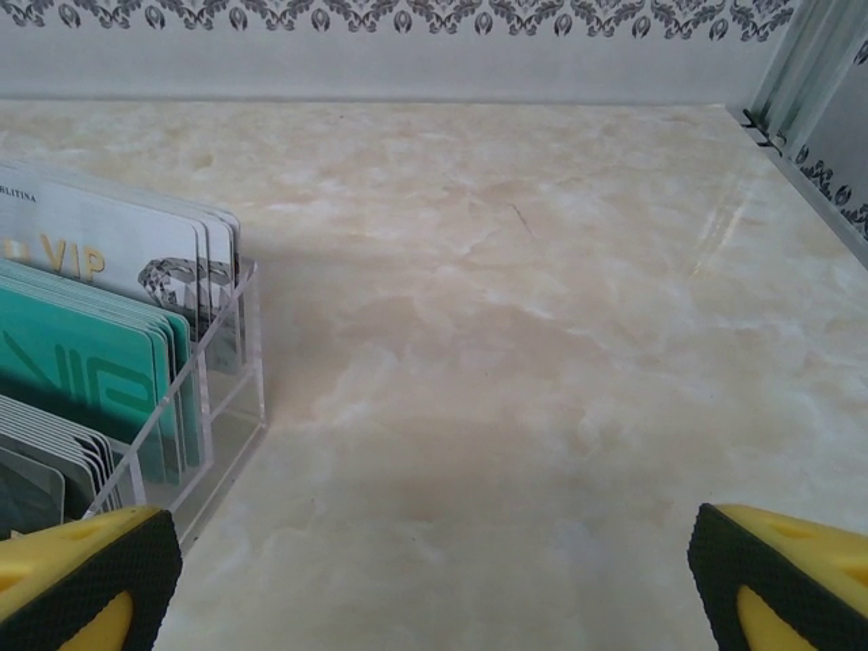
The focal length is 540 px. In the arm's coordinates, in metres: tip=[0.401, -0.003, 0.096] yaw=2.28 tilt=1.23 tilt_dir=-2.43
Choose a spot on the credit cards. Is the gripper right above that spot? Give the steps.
Credit cards: pixel (95, 357)
Spot straight below the gripper: below the image
Gap right in the image: about -0.098 m
Gap up in the image: about 0.062 m
Image right, in the arm's axes = (cos(yaw), sin(yaw)) = (cos(2.28), sin(2.28)) = (-0.651, 0.759)
Image up, in the arm's axes = (-sin(yaw), cos(yaw)) = (-0.759, -0.651)
Move = gap right * image right + gap up * image up = -0.098 * (-0.651, 0.759) + 0.062 * (-0.759, -0.651) = (0.017, -0.115) m
New position = tip + move = (0.401, -0.003) + (0.017, -0.115) = (0.418, -0.118) m
Distance to move = sqrt(0.017^2 + (-0.115)^2) = 0.116 m
Lined up (within 0.02 m)? 0.116 >= 0.02, so no
